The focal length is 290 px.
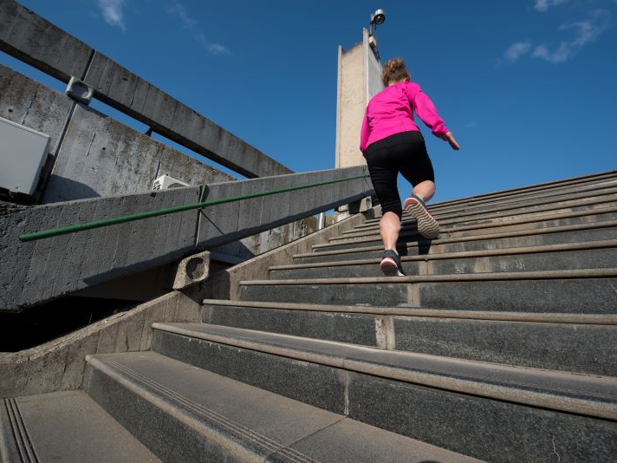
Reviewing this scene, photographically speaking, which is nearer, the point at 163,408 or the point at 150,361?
the point at 163,408

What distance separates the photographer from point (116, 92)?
4088 millimetres

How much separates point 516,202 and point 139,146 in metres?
5.45

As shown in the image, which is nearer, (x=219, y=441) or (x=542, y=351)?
(x=219, y=441)

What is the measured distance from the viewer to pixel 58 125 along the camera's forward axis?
3373 millimetres

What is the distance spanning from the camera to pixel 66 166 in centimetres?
336

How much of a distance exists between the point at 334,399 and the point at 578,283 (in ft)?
4.99

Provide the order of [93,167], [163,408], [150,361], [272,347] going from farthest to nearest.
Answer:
[93,167] > [150,361] > [272,347] > [163,408]

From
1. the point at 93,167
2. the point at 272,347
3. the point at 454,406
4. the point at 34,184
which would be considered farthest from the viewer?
the point at 93,167

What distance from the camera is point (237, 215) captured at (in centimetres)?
362

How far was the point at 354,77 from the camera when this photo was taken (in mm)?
10295

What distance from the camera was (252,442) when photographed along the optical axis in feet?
3.32

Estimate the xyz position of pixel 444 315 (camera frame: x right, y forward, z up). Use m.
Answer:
(0.74, 1.64, -0.46)

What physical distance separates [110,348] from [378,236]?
329 centimetres

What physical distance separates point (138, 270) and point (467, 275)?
8.85 ft

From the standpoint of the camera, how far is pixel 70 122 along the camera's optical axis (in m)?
3.47

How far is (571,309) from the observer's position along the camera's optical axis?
1.67 meters

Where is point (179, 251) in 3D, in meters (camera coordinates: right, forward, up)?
(-1.34, 2.94, -0.21)

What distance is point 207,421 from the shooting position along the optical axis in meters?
1.15

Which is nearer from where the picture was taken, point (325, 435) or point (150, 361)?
point (325, 435)

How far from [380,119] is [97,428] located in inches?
123

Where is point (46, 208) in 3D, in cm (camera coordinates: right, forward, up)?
(-196, 206, 17)

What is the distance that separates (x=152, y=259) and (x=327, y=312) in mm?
1772
